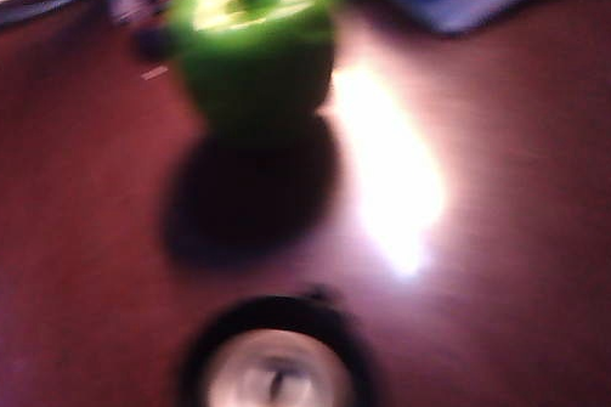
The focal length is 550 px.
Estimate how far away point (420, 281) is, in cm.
21.7
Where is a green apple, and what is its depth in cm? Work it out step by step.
Location: (254, 43)
Endpoints: (177, 64), (332, 64)
Size in the image = 332 - 177 = 155 px
True size ≈ 6.4 cm
Distance from the camera = focal length · true size / size in the image = 550 · 6.4 / 155 = 22.7 cm
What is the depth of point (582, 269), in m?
0.21
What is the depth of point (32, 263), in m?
0.25
